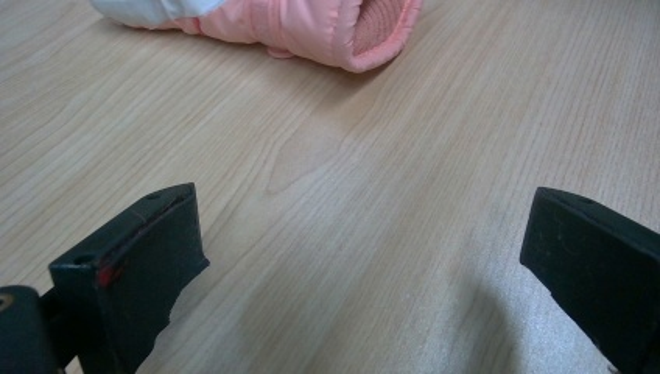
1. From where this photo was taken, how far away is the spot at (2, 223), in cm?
Its depth is about 13.9 cm.
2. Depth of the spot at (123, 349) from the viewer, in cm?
6.1 cm.
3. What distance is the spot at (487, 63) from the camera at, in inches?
That's 6.5 in.
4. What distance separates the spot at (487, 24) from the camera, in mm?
Around 183 mm.
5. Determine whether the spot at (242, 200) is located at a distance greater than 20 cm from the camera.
nope
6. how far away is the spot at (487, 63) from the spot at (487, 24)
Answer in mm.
That's roughly 34 mm.
